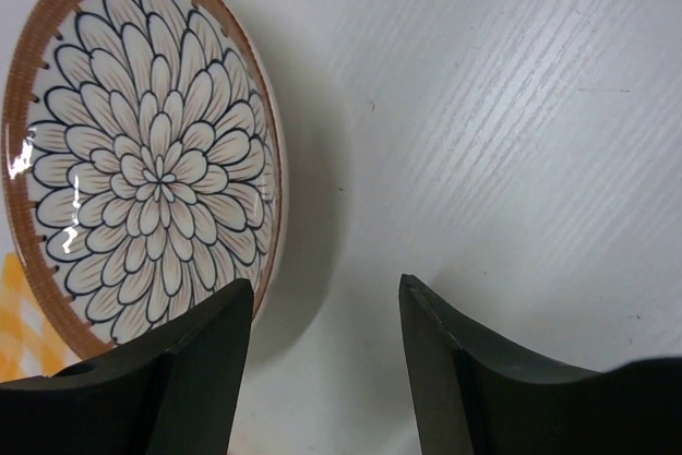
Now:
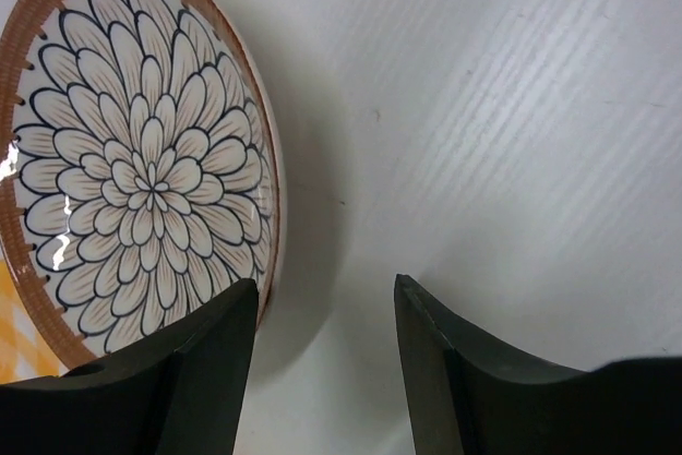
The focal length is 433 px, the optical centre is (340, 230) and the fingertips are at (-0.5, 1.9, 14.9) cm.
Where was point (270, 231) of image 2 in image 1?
[272, 215]
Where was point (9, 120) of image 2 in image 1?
[24, 117]
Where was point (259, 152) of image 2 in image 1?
[262, 141]
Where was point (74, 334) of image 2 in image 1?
[82, 321]
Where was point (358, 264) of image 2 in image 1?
[356, 248]
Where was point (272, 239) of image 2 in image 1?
[274, 222]
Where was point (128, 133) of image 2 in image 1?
[137, 128]
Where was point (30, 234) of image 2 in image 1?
[40, 225]
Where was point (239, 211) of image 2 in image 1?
[243, 198]
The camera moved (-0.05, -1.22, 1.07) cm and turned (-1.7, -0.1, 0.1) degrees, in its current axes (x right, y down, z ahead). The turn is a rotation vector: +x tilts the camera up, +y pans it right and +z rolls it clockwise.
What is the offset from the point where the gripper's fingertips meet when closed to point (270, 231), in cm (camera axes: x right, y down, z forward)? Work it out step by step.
Same point in image 1: (272, 215)
Lens distortion: small
Without the rotation = (272, 215) rotated by (1.7, 0.1, -0.1) degrees = (273, 202)
Parallax in y = 202 − 231 = -29 px
Pixels from centre = 202 − 230 = -28 px
Depth = (focal length × move down − pixels from centre × move ahead) ÷ parallax = (433 × (-1.22) − (-28) × 1.07) ÷ (-29) = (-528.26 − (-29.96)) ÷ (-29) = -498.3 ÷ (-29) = 17.2 cm
Right of the camera = (x − centre x) × depth ÷ focal length = (270 − 340) × 17.2 ÷ 433 = -2.8 cm
Down from the camera = (y − centre y) × depth ÷ focal length = (231 − 230) × 17.2 ÷ 433 = 0.0 cm
Offset = (right, down, depth) − fingertips = (-2.8, 0.0, 17.2) − (-0.5, 1.9, 14.9) = (-2.3, -1.9, 2.3) cm
Between the fingers? no
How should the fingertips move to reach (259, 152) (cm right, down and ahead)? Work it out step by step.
Same point in image 1: (262, 141)
Lens distortion: small
Without the rotation = (262, 141) rotated by (1.7, 0.1, -0.1) degrees = (262, 128)
Parallax in y = 128 − 152 = -24 px
Pixels from centre = 128 − 230 = -102 px
Depth = (focal length × move down − pixels from centre × move ahead) ÷ parallax = (433 × (-1.22) − (-102) × 1.07) ÷ (-24) = (-528.26 − (-109.14)) ÷ (-24) = -419.12 ÷ (-24) = 17.5 cm
Right of the camera = (x − centre x) × depth ÷ focal length = (259 − 340) × 17.5 ÷ 433 = -3.3 cm
Down from the camera = (y − centre y) × depth ÷ focal length = (152 − 230) × 17.5 ÷ 433 = -3.2 cm
Offset = (right, down, depth) − fingertips = (-3.3, -3.2, 17.5) − (-0.5, 1.9, 14.9) = (-2.8, -5.1, 2.6) cm
Between the fingers? no
